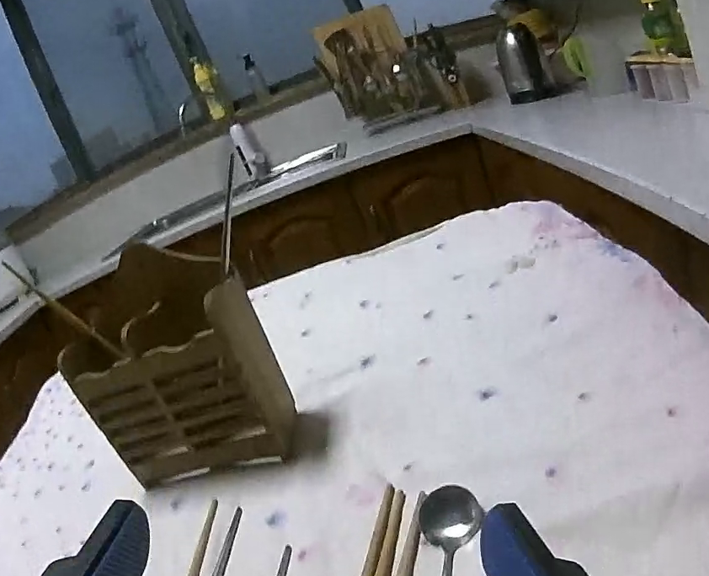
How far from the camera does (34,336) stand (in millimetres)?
1384

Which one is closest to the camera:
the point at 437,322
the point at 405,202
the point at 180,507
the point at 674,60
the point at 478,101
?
the point at 180,507

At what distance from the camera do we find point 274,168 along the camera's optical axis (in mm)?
1742

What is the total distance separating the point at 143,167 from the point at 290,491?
69.27 inches

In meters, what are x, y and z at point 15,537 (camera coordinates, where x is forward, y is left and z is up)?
(0.358, 0.312, -0.221)

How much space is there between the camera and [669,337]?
0.319 metres

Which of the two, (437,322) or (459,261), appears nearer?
(437,322)

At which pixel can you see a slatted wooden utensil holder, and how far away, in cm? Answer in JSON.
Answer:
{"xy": [192, 393], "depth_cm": 33.8}

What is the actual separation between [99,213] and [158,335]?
1742 millimetres

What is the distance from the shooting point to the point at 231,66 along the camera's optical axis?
185.8 cm

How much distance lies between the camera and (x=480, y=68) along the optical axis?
5.412 ft

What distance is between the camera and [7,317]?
4.477 ft

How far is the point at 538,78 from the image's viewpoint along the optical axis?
4.064 ft

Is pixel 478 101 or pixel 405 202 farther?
pixel 478 101

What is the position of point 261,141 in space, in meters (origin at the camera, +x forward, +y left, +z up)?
(1.772, 0.320, 0.530)

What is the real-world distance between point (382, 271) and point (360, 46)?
1.239 meters

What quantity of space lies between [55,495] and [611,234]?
2.350 feet

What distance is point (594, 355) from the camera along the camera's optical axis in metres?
0.335

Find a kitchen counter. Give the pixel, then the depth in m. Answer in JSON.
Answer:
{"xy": [680, 162], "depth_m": 0.492}
